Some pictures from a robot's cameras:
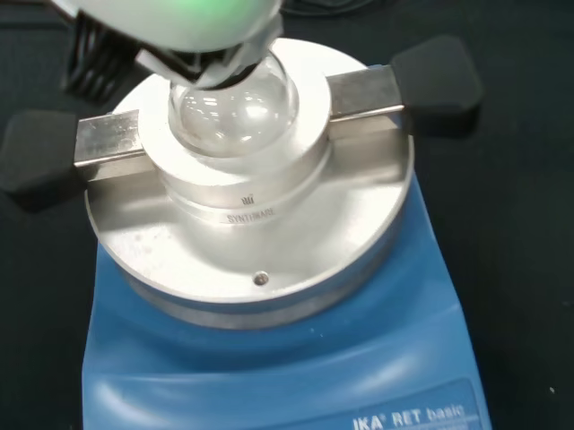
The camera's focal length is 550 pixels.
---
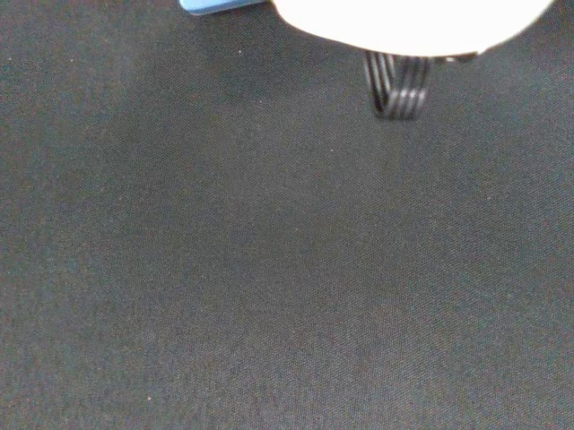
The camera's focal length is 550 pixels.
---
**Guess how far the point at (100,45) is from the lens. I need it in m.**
0.223

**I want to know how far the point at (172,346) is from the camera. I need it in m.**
0.208

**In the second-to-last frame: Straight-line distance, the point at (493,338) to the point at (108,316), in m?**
0.188

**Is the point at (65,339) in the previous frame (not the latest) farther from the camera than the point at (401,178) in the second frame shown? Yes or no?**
yes

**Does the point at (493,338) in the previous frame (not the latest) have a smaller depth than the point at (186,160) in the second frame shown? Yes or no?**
no

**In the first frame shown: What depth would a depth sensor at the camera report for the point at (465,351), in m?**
0.218

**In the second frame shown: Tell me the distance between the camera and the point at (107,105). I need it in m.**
0.220

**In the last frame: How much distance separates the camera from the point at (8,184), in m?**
0.218

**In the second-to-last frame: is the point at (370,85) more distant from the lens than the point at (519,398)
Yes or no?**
no

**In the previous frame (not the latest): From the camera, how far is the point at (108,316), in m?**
0.242

